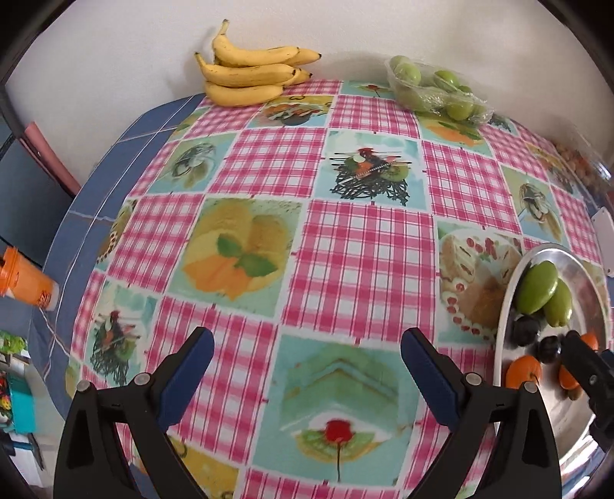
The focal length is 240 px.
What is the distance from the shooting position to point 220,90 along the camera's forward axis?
325mm

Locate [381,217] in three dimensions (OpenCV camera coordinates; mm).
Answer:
(71, -43, 211)

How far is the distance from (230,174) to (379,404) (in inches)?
11.16

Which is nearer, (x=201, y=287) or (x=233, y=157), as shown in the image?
(x=201, y=287)

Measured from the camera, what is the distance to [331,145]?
10.28 inches

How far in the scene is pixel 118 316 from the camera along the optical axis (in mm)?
200

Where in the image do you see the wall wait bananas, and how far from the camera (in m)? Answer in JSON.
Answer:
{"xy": [250, 73], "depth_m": 0.291}

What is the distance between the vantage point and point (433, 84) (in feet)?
0.833

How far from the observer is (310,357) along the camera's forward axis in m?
0.168

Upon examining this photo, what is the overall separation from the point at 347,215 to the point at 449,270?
108 millimetres

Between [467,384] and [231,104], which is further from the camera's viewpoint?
[231,104]

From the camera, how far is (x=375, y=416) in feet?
0.465

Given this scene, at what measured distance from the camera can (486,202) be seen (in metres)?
0.206

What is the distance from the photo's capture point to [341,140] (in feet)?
0.864

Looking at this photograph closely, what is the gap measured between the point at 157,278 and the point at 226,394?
139 millimetres

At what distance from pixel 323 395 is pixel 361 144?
0.269m

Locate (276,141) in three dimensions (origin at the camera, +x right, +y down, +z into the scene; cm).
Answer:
(-3.8, -16.0, 27.6)

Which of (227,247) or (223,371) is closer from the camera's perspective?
(223,371)
